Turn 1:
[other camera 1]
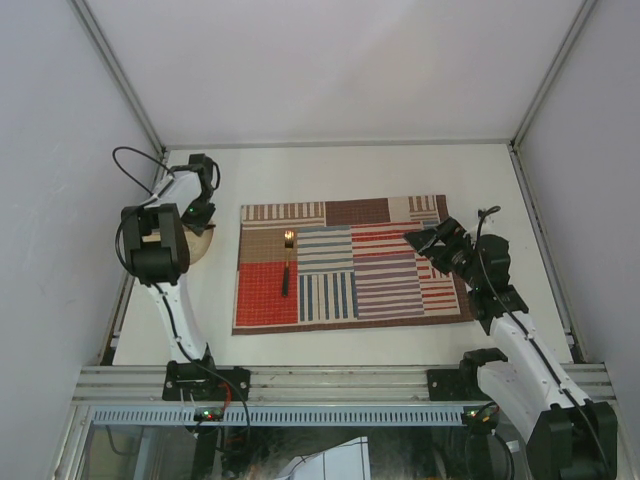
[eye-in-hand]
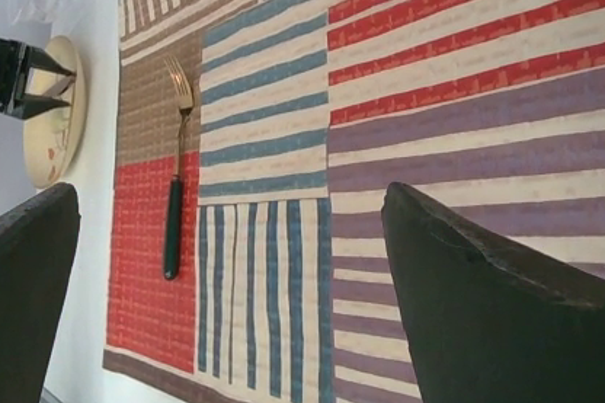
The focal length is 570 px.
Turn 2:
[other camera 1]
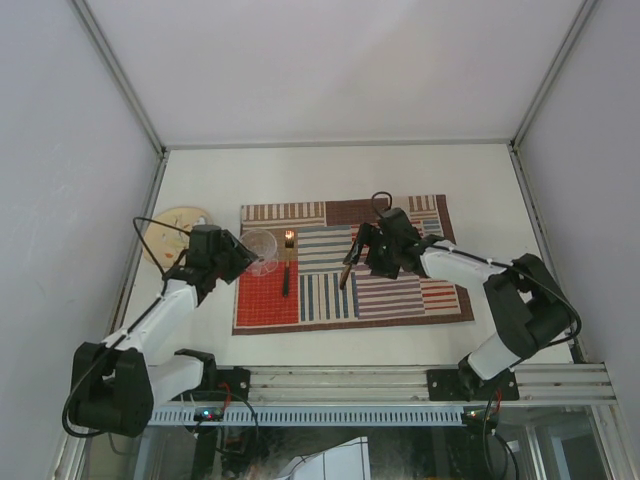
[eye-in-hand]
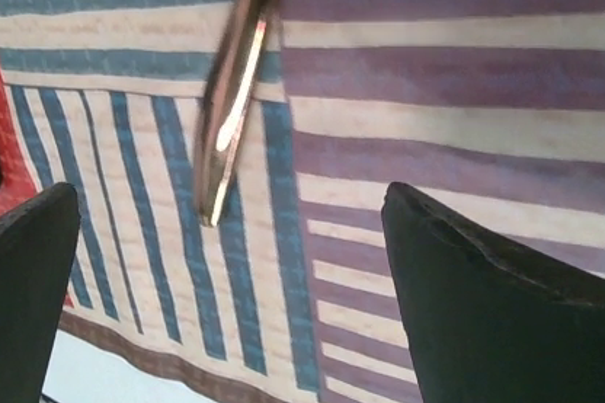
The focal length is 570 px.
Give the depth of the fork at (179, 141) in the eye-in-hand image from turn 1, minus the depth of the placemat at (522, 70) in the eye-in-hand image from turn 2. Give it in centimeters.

36.6

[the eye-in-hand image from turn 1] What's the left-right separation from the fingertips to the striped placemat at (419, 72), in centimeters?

right by 10.2

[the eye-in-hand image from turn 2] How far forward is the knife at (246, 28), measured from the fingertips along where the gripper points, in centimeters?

5.4

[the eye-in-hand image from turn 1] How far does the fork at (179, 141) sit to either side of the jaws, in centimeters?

left by 4.6

